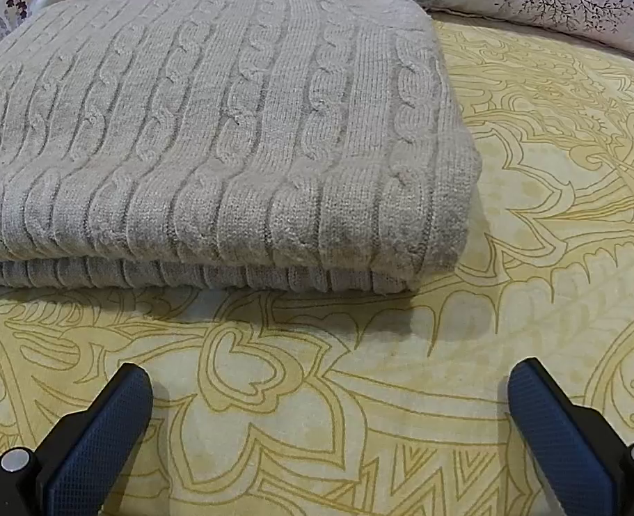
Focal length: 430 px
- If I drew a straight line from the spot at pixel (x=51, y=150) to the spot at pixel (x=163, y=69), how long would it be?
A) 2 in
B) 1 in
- A
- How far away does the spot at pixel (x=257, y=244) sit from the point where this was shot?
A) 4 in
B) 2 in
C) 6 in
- A
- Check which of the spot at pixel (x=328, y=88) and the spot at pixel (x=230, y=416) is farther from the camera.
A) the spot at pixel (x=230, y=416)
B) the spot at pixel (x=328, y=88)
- B
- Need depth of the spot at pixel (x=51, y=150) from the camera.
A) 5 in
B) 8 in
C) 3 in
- A
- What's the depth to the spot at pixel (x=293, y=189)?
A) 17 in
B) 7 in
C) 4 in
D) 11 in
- C
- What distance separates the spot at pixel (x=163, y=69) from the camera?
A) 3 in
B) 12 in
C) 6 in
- C
